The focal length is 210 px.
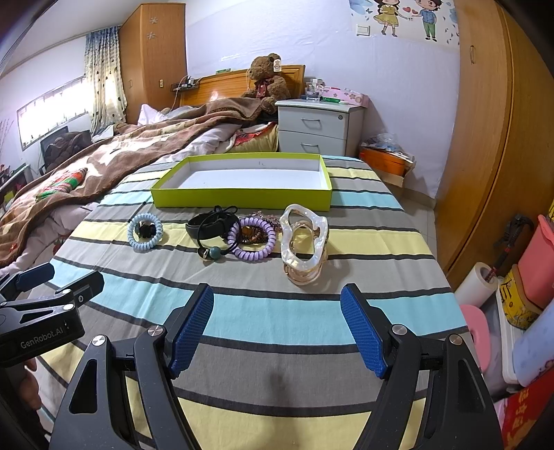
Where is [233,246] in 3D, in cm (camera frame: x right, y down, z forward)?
(-4.4, 1.4, 22.4)

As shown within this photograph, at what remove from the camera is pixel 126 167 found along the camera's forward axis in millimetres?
616

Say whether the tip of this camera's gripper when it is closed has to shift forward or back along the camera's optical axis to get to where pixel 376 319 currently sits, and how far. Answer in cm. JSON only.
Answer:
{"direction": "back", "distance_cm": 5.0}

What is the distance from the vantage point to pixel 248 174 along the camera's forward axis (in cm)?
38.8

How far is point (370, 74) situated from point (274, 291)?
147.6 cm

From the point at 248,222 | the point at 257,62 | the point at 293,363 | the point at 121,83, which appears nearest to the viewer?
the point at 293,363

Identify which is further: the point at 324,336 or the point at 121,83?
the point at 121,83

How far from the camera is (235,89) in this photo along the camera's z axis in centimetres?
150.4

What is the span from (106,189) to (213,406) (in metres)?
0.70

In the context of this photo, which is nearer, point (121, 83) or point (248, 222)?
point (248, 222)

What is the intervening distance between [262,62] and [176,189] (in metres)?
1.25

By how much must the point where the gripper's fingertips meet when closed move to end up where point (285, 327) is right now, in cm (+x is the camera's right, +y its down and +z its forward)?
(0.7, 4.1, 3.3)

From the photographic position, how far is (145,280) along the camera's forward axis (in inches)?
7.76

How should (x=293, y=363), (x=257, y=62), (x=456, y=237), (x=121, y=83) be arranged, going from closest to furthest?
(x=293, y=363) < (x=456, y=237) < (x=257, y=62) < (x=121, y=83)

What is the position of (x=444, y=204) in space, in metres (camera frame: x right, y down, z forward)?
(0.951, -0.159, 0.915)

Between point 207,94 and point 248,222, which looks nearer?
point 248,222

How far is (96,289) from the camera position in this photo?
0.401 ft

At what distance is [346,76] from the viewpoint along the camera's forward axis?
1084 millimetres

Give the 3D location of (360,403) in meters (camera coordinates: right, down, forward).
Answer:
(0.061, 0.121, 0.107)

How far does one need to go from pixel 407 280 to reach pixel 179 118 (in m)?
1.57

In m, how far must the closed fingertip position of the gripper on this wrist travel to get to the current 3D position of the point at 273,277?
0.08

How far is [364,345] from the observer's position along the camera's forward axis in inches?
3.06

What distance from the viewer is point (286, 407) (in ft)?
0.36

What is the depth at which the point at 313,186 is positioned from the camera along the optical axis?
0.35 meters

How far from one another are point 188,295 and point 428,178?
5.057 ft

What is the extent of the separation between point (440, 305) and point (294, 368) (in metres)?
0.16

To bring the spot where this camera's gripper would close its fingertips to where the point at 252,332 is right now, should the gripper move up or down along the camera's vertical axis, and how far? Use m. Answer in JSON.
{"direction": "down", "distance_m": 0.044}
